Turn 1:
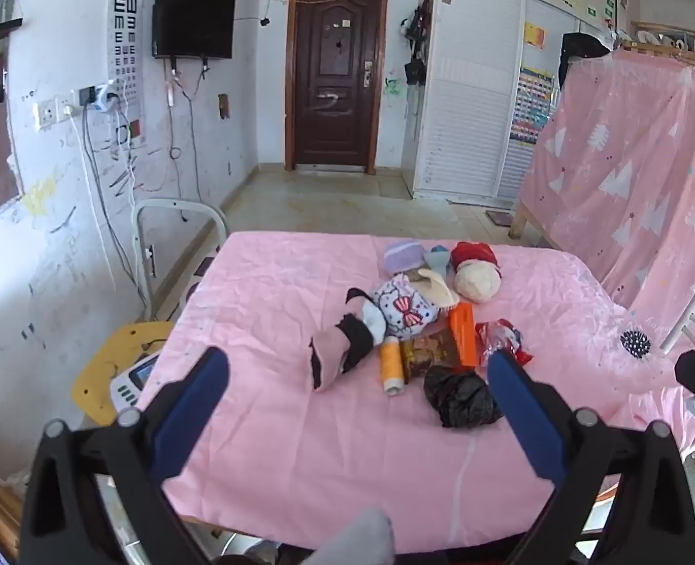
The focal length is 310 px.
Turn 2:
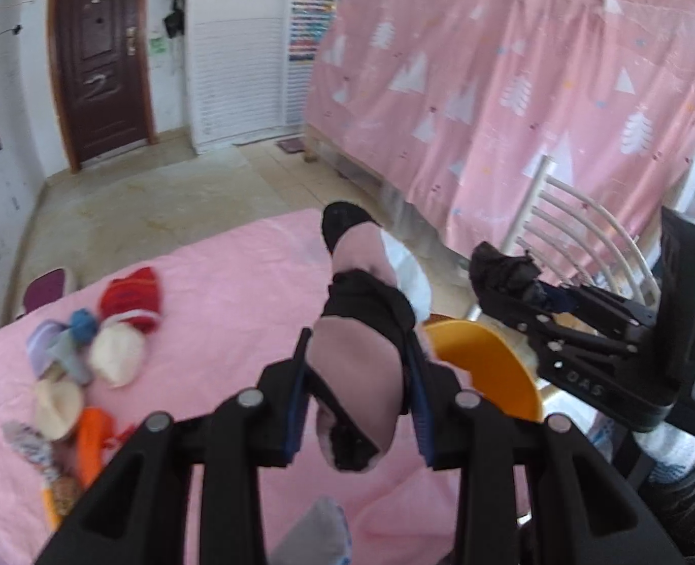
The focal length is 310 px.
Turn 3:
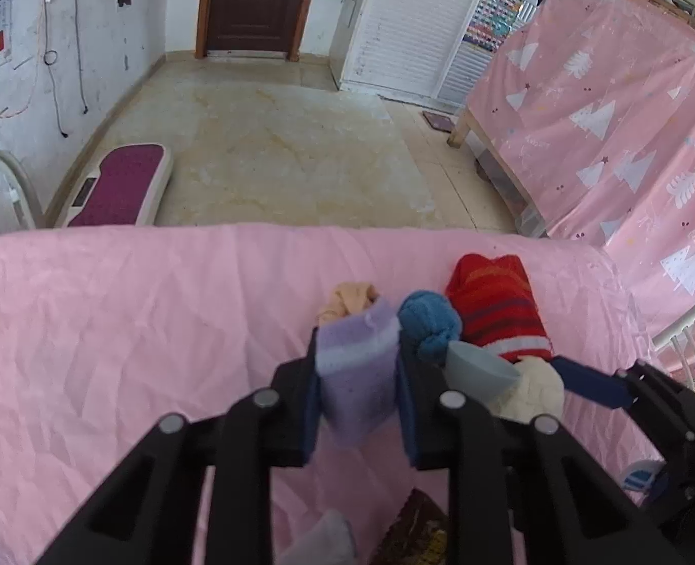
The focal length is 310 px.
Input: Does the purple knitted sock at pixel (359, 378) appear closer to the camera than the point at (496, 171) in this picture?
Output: Yep
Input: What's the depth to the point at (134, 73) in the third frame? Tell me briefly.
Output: The depth is 1.337 metres.
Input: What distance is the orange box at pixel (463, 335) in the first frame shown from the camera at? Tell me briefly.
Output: Roughly 0.275 metres from the viewpoint.
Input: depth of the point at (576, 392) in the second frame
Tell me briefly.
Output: It's about 0.114 metres away.
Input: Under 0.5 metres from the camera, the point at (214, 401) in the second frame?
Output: Yep
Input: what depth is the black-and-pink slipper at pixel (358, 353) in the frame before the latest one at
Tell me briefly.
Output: Somewhere near 0.092 metres.
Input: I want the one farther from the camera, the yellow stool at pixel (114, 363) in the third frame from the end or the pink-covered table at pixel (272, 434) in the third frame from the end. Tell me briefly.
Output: The yellow stool is farther.
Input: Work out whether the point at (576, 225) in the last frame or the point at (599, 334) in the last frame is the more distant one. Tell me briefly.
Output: The point at (576, 225) in the last frame is the farther one.
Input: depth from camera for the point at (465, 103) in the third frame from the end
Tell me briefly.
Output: Looks like 2.023 metres.
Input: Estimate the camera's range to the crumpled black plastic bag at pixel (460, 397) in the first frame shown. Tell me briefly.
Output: That's 0.209 metres.
